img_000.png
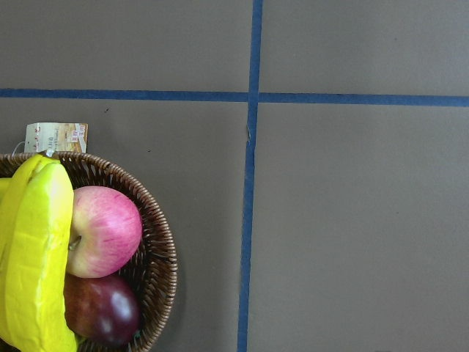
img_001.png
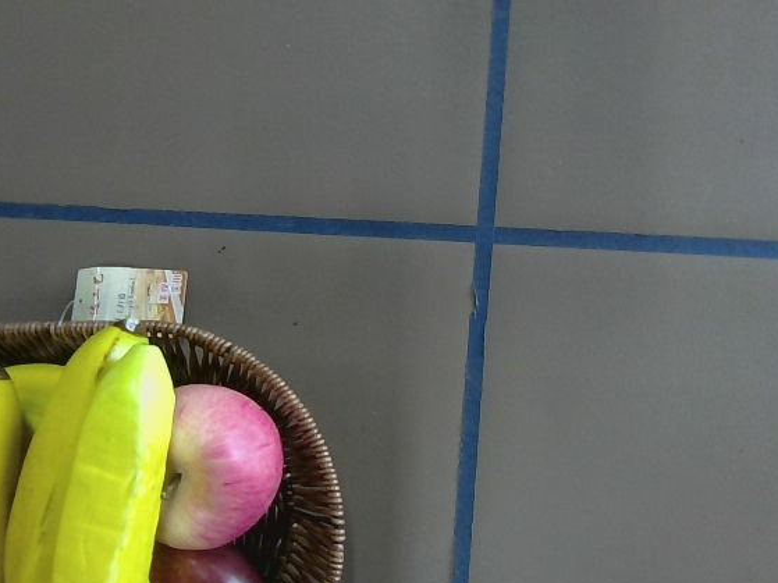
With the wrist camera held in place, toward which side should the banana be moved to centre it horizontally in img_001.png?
Right.

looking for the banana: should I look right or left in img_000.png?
Left.

